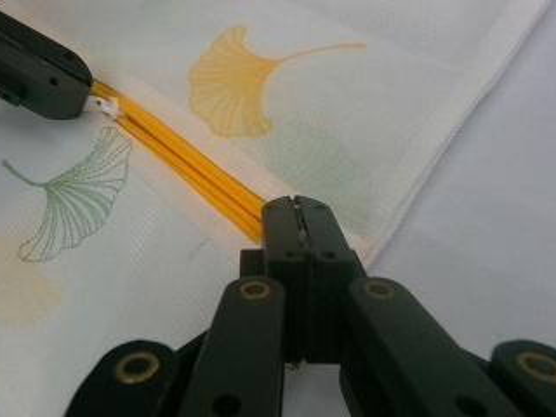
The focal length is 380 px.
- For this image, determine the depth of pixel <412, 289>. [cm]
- It's 10.6 cm away.
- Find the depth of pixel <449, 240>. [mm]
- About 109 mm from the camera.
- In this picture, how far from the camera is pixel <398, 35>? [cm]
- Somewhere near 13.3 cm.
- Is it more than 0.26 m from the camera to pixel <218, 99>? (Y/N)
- N.
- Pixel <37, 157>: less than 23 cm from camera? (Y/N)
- Y.
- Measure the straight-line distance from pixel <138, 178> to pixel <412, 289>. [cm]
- 9.8 cm
